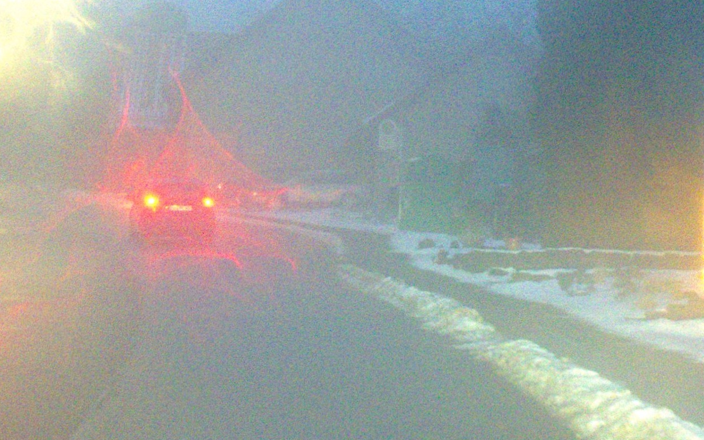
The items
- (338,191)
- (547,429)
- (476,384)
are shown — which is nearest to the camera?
(547,429)

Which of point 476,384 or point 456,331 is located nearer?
point 476,384

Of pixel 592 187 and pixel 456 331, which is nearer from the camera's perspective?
pixel 456 331

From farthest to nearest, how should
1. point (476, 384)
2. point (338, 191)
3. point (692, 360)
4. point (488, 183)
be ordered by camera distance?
point (338, 191) → point (488, 183) → point (692, 360) → point (476, 384)

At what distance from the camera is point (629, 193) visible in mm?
39082

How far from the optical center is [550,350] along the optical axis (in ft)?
55.9

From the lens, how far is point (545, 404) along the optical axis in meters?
14.2

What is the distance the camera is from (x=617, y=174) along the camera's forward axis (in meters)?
39.2

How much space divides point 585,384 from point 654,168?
25198 mm

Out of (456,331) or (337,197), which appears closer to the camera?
(456,331)

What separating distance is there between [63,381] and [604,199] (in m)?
24.9

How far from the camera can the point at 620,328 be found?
22041 millimetres

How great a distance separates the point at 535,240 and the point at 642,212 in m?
8.21

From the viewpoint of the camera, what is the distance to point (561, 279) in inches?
1139

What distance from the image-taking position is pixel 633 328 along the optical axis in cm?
2132

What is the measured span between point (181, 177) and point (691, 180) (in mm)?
11792

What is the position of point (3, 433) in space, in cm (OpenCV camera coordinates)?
(-217, 132, 1231)

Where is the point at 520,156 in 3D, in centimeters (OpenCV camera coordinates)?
(456, -169, 5282)

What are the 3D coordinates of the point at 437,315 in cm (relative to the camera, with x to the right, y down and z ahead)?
(101, 112, 2315)

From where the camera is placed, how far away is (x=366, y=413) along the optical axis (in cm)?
1374

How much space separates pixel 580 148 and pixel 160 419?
27.2 meters

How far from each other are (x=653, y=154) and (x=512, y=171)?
14003mm

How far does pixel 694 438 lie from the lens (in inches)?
434
